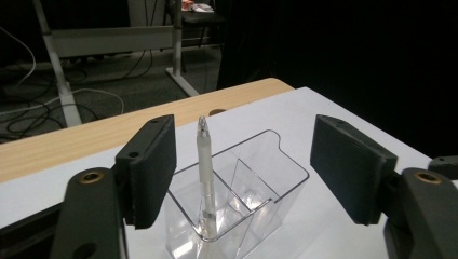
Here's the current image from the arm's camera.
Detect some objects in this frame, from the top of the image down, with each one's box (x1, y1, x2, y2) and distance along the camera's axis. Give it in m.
- white metal table frame: [32, 0, 199, 127]; 1.293 m
- black chair: [163, 0, 227, 52]; 1.757 m
- black cable: [0, 104, 99, 140]; 1.285 m
- clear plastic organizer: [165, 131, 309, 259]; 0.224 m
- black cable: [0, 134, 18, 144]; 1.142 m

